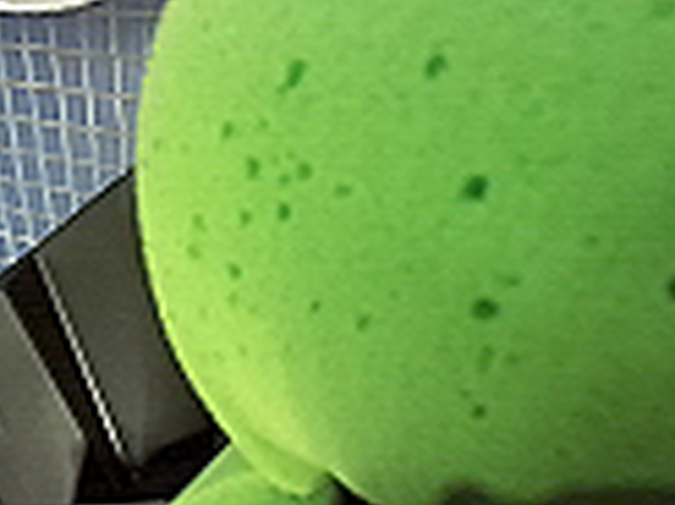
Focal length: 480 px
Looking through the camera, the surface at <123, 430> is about 45.7 cm away.
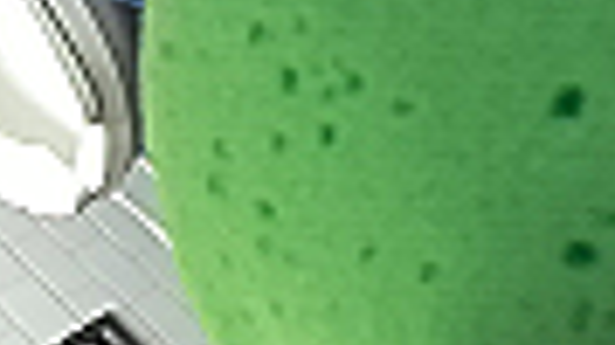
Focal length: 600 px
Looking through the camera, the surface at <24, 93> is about 87.3 cm away.
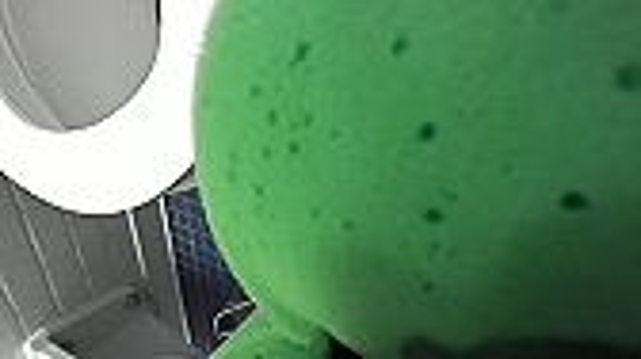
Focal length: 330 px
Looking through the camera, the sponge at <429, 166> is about 5.3 cm away.
